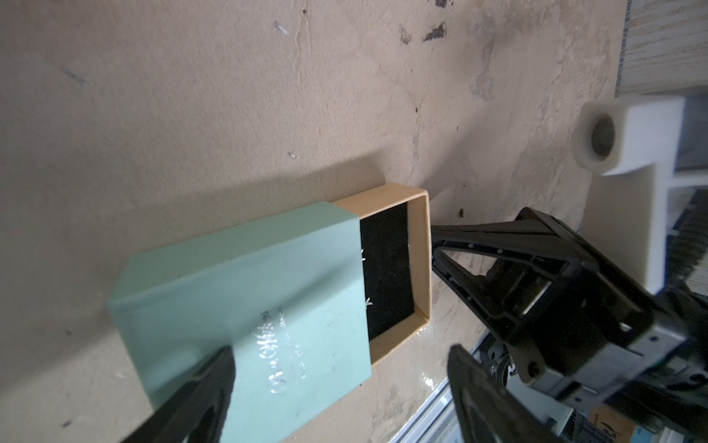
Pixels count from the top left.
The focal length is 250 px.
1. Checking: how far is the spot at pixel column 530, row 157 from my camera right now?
Looks like 0.246 metres.
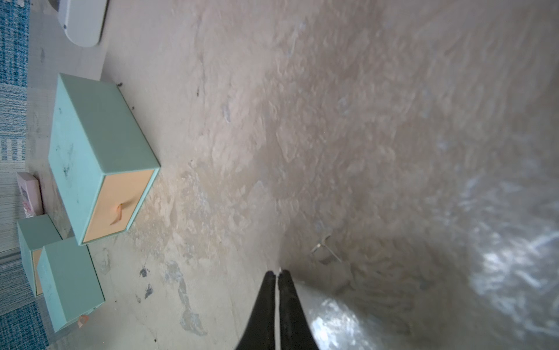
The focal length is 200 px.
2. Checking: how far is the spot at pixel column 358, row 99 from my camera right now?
Looks like 0.079 metres.
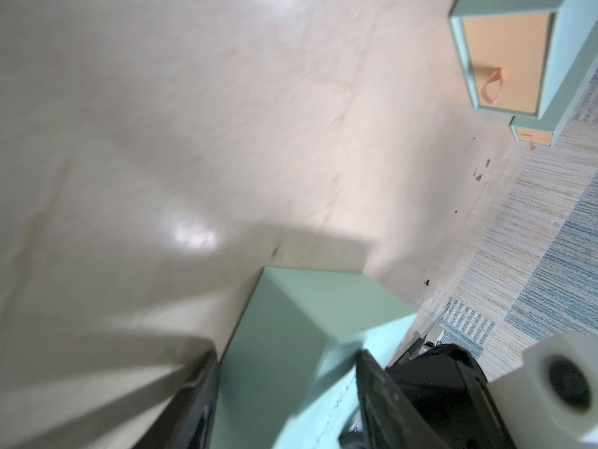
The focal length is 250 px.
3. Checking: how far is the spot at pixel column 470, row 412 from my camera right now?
Looks like 0.155 metres.
